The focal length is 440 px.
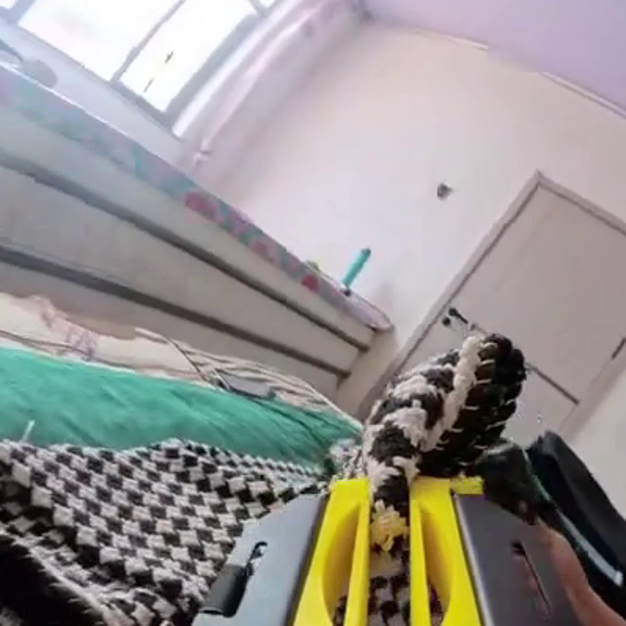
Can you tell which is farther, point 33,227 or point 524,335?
point 524,335

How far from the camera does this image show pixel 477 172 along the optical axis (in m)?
2.95

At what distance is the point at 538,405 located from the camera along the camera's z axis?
2.33m

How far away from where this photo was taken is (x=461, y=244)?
2851 mm

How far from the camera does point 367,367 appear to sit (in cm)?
289.1

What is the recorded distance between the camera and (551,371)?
7.713ft

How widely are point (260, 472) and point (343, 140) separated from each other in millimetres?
3259

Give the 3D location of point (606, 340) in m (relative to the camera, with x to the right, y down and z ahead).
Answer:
(1.690, 0.045, 2.271)

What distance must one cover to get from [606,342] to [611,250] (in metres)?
0.60

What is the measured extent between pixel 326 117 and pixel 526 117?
4.880ft

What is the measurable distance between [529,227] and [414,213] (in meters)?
0.76

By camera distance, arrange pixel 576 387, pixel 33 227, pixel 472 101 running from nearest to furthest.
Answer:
pixel 33 227, pixel 576 387, pixel 472 101

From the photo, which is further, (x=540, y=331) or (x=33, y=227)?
(x=540, y=331)

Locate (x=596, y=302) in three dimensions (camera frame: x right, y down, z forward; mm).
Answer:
(1657, -175, 2364)

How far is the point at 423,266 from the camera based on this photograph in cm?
292.4

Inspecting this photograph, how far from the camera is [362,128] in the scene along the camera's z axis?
134.48 inches

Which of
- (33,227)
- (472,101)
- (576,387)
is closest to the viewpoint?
(33,227)

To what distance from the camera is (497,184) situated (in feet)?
9.39

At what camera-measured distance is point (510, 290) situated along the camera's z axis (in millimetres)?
2617

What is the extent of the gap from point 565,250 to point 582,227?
0.681 ft

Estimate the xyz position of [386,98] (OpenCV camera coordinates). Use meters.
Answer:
(0.492, -1.719, 3.429)

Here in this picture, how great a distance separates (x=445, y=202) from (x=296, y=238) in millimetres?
1070
